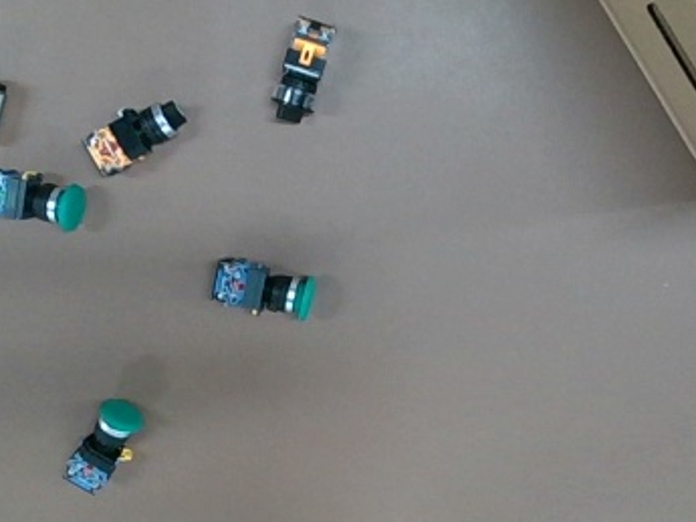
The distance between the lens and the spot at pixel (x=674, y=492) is 67.9 cm.
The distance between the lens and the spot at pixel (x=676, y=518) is 68.3 cm.
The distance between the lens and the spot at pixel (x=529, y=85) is 61.8 cm.
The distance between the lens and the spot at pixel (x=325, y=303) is 65.2 cm.
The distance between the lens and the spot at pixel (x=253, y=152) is 63.0 cm.
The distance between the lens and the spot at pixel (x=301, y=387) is 66.5 cm.
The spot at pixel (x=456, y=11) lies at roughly 60.8 cm from the camera.
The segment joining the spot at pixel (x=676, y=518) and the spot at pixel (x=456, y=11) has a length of 47.5 cm.
